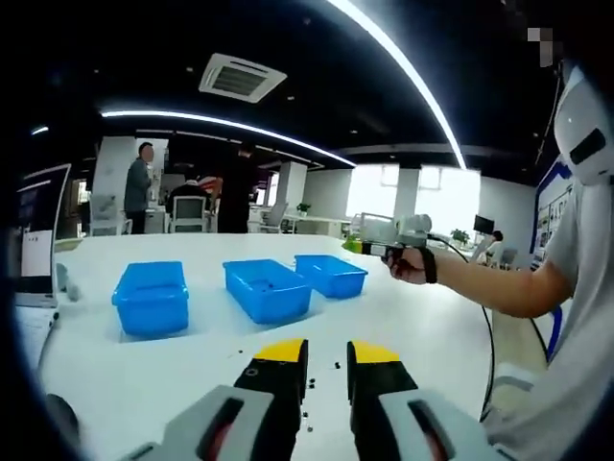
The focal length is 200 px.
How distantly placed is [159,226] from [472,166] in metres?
6.12

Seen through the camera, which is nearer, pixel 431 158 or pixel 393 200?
pixel 431 158

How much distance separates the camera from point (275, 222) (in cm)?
263.4

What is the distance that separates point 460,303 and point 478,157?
430.9 centimetres

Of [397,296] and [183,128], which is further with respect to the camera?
[183,128]

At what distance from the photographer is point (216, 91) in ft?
5.86

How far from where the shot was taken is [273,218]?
2.69 m

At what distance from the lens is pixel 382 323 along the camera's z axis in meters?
0.34

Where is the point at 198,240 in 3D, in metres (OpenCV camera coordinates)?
(-0.536, -0.038, 0.762)

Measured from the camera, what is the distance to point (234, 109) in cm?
260.3

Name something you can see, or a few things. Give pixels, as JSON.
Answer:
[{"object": "open laptop", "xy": [38, 240]}]

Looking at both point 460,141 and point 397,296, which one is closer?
point 397,296

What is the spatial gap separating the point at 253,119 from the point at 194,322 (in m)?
3.95

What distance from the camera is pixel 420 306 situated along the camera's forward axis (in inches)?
16.92

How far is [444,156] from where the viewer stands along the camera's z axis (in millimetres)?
3517

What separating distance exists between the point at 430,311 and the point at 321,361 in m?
0.31

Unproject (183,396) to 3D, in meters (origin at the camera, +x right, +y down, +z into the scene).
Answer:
(-0.134, 0.142, 0.122)

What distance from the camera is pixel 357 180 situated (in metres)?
5.16
